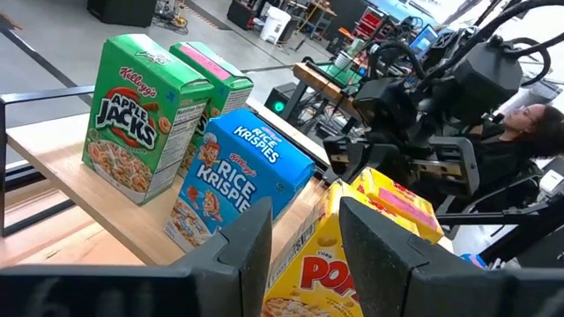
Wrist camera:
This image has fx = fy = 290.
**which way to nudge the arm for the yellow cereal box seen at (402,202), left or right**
Right

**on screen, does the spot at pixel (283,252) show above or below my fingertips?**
Below

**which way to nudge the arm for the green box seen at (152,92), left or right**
Left

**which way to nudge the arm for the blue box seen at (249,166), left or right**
Left

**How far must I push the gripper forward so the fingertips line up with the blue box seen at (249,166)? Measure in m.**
Approximately 0.079 m

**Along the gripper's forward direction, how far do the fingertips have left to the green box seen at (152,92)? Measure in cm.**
Approximately 11.7 cm

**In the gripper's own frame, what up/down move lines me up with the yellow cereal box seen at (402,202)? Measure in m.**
0.046 m down

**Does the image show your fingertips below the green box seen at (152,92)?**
Yes

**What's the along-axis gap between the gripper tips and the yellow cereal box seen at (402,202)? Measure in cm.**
Approximately 9.2 cm

